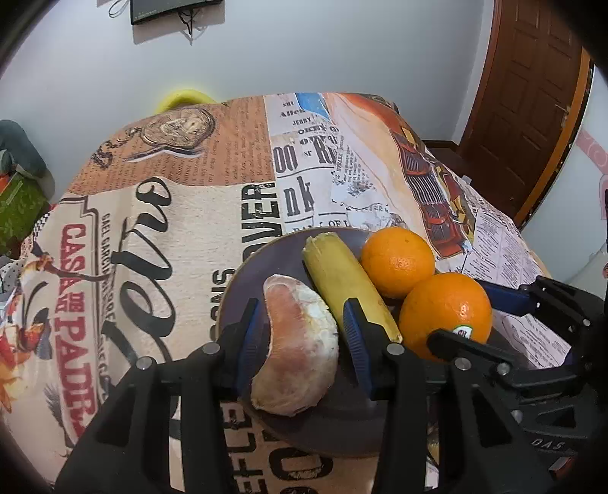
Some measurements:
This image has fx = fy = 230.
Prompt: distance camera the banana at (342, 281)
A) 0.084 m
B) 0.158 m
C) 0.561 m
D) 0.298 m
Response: B)

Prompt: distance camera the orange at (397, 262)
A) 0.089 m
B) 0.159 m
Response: B)

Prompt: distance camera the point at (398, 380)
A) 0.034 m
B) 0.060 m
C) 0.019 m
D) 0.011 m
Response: B)

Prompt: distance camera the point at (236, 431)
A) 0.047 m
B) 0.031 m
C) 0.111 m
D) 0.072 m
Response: C)

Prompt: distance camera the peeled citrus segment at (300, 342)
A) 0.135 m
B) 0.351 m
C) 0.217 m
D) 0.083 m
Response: A)

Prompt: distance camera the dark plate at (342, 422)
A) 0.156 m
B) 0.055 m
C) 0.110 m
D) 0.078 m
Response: C)

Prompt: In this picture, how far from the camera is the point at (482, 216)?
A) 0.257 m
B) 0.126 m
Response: A)

